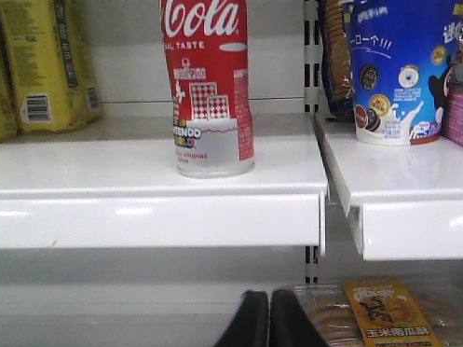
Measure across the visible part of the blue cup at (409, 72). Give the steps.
True span ~ 7.4 cm
Opposite edges: (350, 72), (451, 72)
Apparent span = 451 - 350 = 101 px
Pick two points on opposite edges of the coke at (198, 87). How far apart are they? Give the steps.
True span ~ 4.7 cm
Opposite edges: (171, 89), (248, 85)
Apparent span = sqrt((248 - 171)**2 + (89 - 85)**2) = 77 px
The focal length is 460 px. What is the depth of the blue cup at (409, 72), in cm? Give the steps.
Depth = focal length * true span / apparent span = 460 * 7.4 / 101 = 33.7 cm
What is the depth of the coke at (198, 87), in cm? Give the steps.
Depth = focal length * true span / apparent span = 460 * 4.7 / 77 = 28.1 cm
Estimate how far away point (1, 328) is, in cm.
70.0
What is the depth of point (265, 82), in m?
0.59
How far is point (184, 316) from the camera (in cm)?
69.9
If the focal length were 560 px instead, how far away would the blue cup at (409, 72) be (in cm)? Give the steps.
Depth = focal length * true span / apparent span = 560 * 7.4 / 101 = 41.0 cm
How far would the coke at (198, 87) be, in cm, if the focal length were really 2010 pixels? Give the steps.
Depth = focal length * true span / apparent span = 2010 * 4.7 / 77 = 122.7 cm
